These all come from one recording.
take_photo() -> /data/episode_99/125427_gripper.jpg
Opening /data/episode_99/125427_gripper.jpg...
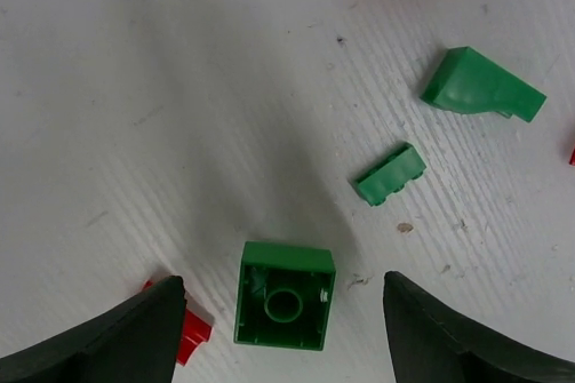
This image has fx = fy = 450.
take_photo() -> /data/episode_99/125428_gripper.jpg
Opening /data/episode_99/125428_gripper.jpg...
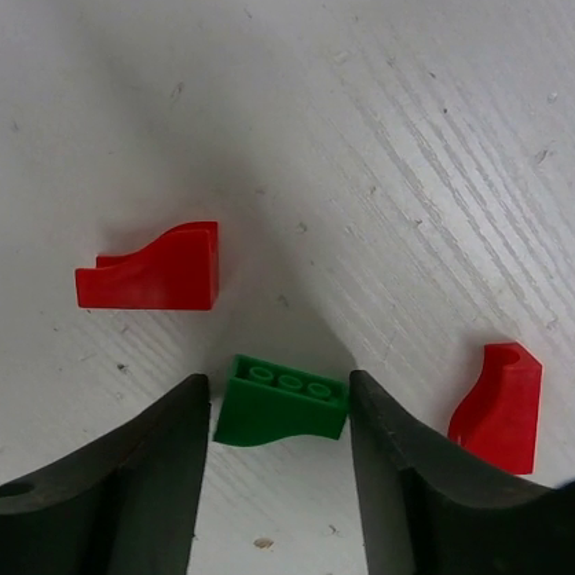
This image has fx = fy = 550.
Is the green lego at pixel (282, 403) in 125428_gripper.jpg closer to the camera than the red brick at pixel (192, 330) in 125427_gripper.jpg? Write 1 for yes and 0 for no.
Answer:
1
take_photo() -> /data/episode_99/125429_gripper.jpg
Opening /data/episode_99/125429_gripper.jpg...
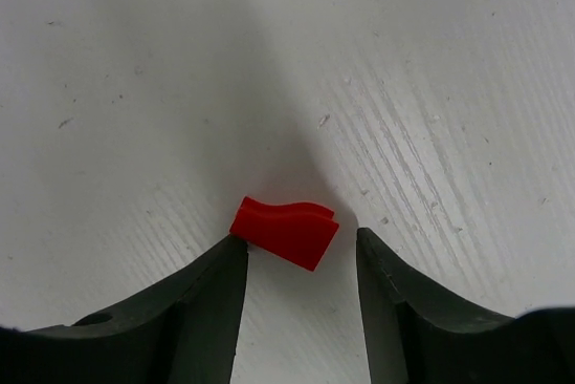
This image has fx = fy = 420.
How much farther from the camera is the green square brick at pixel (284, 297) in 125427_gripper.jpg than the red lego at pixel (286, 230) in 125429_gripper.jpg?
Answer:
0.02 m
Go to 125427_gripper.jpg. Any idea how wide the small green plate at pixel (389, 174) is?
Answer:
0.01 m
